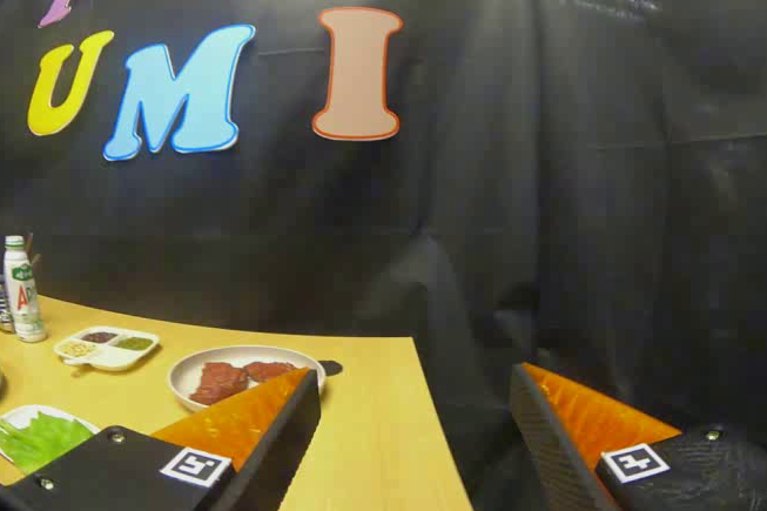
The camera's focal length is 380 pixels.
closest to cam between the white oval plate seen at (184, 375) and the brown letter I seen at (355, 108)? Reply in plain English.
Pretty sure it's the white oval plate.
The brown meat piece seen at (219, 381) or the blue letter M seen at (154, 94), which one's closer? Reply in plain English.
I'd say the brown meat piece.
